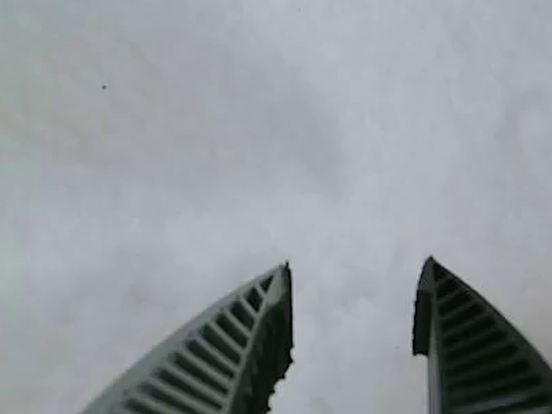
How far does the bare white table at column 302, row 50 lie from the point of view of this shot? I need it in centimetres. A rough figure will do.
14 centimetres from the camera.
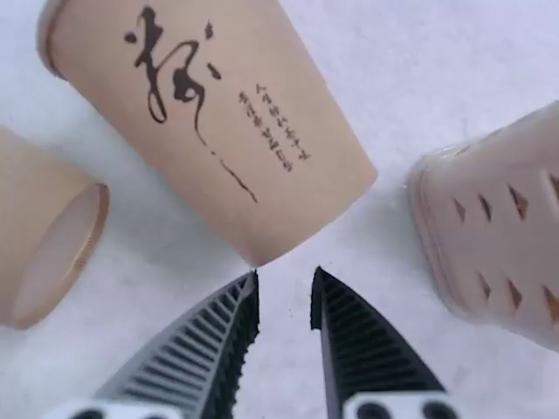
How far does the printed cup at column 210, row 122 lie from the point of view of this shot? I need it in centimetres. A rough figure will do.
10 centimetres from the camera.
